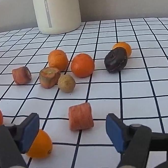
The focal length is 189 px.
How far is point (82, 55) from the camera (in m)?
0.303
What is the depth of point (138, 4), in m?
0.562
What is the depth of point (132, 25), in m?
0.509
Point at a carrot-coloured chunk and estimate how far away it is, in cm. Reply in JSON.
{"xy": [80, 116], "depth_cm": 20.0}
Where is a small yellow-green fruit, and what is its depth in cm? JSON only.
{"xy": [66, 82], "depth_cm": 26.4}
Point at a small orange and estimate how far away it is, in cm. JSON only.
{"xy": [40, 144], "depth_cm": 17.1}
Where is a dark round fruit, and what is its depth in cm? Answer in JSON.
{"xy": [116, 60], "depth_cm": 29.0}
